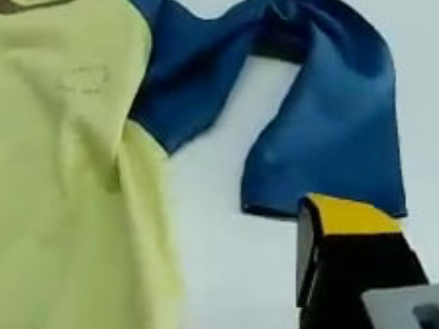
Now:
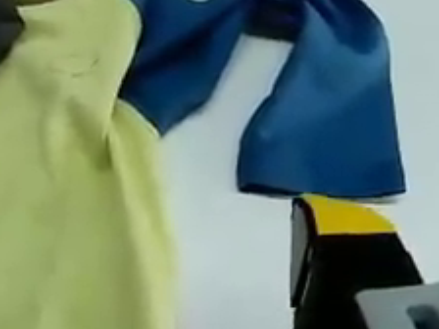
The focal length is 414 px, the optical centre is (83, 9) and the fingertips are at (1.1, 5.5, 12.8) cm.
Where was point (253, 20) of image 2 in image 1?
[261, 41]
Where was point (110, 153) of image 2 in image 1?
[119, 173]
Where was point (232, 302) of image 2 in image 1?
[236, 321]
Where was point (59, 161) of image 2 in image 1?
[69, 178]
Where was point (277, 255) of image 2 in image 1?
[282, 275]
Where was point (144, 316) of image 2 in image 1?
out of view
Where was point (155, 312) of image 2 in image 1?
out of view
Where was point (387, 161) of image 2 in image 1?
[390, 186]
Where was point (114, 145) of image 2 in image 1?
[123, 165]
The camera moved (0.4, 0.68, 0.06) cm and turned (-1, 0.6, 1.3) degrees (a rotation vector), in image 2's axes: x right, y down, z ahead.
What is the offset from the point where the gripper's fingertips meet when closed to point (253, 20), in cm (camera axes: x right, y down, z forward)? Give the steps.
Same point in image 1: (261, 41)
Lens distortion: too large to triangulate
Estimated depth: about 25.1 cm
Right of the camera: about 11.0 cm
Down from the camera: about 0.7 cm
From the fingertips = (right, down, depth) - fingertips = (11.0, 0.7, 25.1) - (1.1, 5.5, 12.8) = (9.9, -4.8, 12.3) cm
Between the fingers? no
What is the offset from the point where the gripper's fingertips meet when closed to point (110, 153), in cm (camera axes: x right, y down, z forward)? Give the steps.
Same point in image 1: (119, 173)
Lens distortion: too large to triangulate
Estimated depth: about 19.6 cm
Right of the camera: about 1.3 cm
Down from the camera: about 7.2 cm
From the fingertips = (right, down, depth) - fingertips = (1.3, 7.2, 19.6) - (1.1, 5.5, 12.8) = (0.2, 1.7, 6.8) cm
Between the fingers? no
